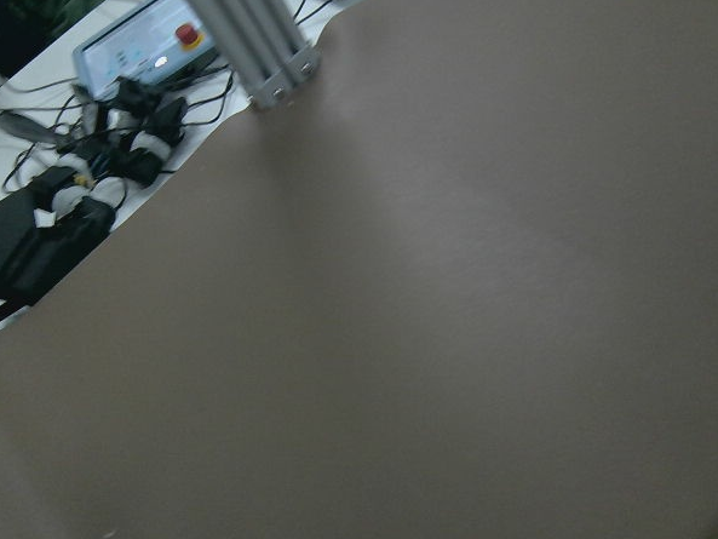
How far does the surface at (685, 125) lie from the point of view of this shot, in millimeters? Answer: 331 mm
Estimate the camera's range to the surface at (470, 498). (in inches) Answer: 10 in
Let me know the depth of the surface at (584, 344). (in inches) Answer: 11 in
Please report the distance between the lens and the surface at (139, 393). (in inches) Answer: 15 in
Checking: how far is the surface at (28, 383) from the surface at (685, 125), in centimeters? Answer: 48 cm
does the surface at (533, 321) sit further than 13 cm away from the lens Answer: Yes
